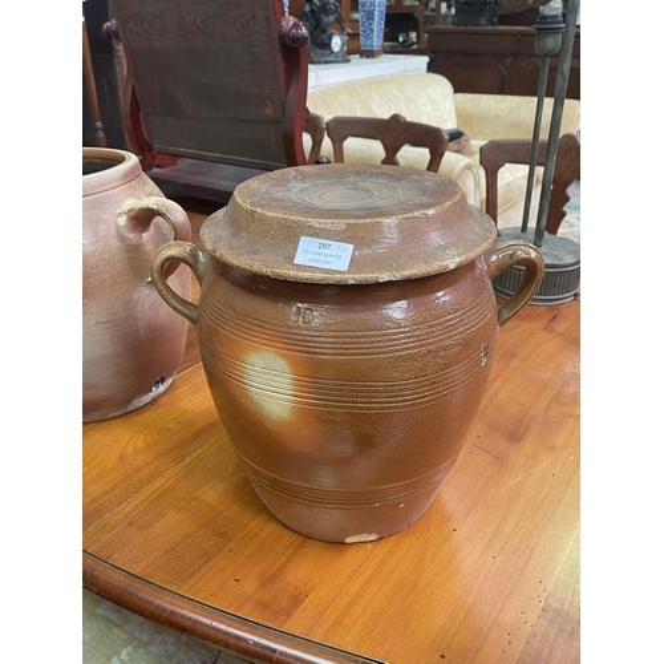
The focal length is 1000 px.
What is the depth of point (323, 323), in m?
0.980
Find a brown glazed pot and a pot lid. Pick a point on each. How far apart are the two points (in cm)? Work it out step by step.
Brown glazed pot: at (348, 336), depth ≈ 98.0 cm
Pot lid: at (347, 225), depth ≈ 97.7 cm
Gap in the image plane ≈ 10.9 cm
Depth gap = 98.0 − 97.7 = 0.3 cm
Straight-line distance = √(gap in the image plane² + depth gap²) = √(10.9² + 0.3²) = 10.9 cm
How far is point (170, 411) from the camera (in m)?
1.242
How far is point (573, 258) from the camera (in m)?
1.433
